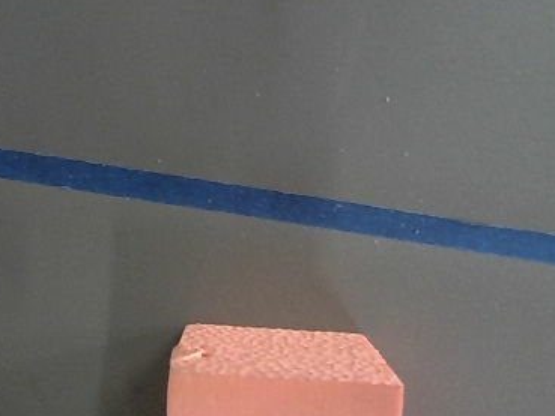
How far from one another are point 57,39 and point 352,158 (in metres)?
0.098

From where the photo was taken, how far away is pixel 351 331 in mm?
220

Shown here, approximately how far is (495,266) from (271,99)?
0.087 m

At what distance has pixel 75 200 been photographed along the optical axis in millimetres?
213

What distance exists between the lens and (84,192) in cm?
21.3

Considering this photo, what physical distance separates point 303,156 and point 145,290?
64 millimetres

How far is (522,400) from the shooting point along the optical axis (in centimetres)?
22.4

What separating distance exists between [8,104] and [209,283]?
8.3cm

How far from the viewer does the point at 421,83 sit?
0.218 metres

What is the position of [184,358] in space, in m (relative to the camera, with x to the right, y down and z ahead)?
(-0.023, 0.038, 0.175)

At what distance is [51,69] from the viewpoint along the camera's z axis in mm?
211

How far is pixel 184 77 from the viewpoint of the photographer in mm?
214

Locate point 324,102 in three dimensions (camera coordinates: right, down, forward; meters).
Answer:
(0.014, -0.033, 0.217)

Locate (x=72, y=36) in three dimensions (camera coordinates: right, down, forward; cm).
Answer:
(-6.3, -5.3, 21.1)

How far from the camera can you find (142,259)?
0.215 meters

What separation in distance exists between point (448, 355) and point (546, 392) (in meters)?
0.033

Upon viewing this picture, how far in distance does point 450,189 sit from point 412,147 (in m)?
0.018

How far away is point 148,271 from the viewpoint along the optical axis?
8.48 inches
